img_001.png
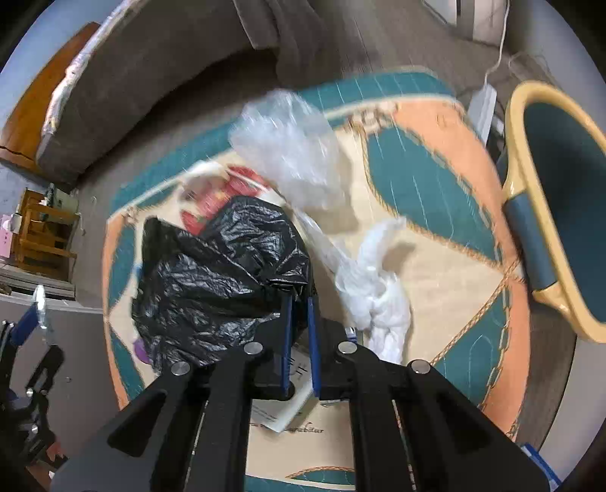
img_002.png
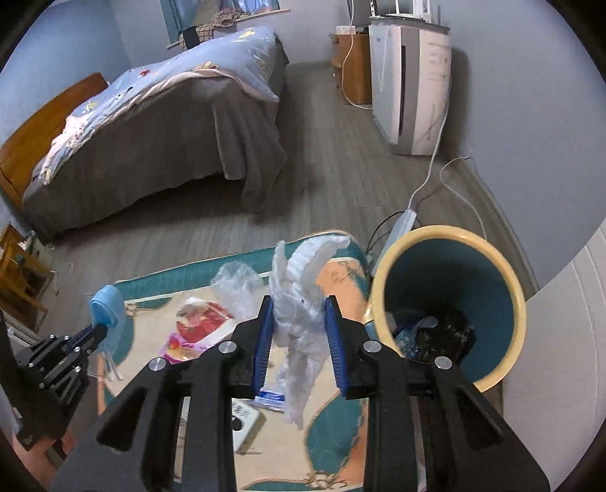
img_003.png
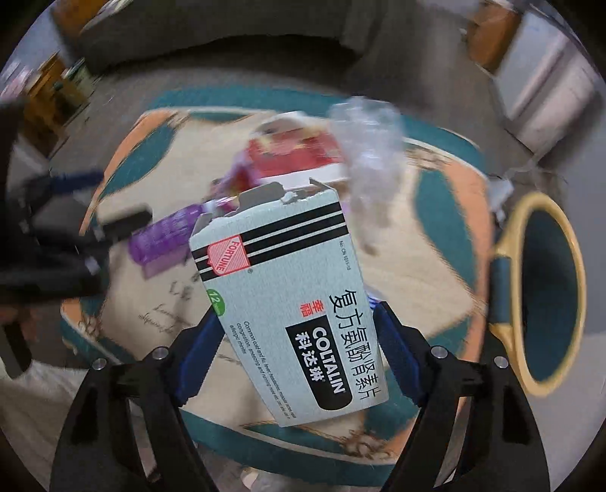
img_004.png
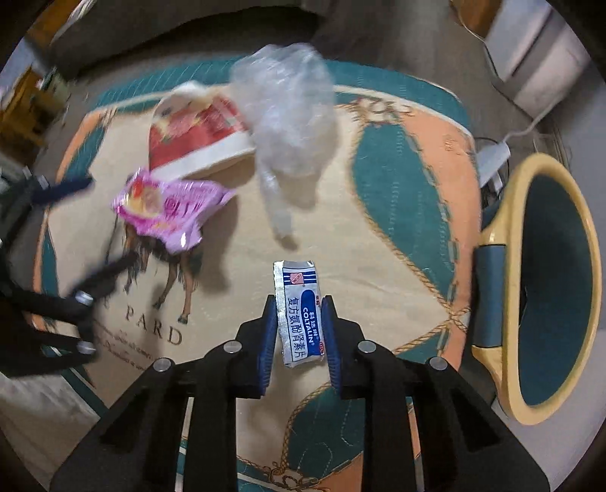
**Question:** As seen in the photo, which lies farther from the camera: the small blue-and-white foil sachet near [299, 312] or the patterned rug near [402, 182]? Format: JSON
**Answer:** {"estimate": "patterned rug"}

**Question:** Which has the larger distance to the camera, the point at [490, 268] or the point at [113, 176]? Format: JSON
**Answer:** {"estimate": "point at [113, 176]"}

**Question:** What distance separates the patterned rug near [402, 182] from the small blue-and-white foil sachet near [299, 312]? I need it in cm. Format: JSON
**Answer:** {"estimate_cm": 11}

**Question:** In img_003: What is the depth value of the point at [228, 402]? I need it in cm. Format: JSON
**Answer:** {"estimate_cm": 16}

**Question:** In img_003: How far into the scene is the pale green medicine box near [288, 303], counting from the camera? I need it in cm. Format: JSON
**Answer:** {"estimate_cm": 10}

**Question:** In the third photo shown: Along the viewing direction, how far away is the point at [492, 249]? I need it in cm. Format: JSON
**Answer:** {"estimate_cm": 18}

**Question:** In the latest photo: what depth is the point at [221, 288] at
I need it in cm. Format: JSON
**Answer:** {"estimate_cm": 15}

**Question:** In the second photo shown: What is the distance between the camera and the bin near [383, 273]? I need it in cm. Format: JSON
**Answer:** {"estimate_cm": 30}

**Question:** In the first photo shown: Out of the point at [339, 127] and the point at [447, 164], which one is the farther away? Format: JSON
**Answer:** {"estimate": "point at [339, 127]"}

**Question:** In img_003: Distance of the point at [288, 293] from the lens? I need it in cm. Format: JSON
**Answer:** {"estimate_cm": 10}

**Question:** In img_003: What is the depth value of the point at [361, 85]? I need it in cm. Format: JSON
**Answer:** {"estimate_cm": 54}

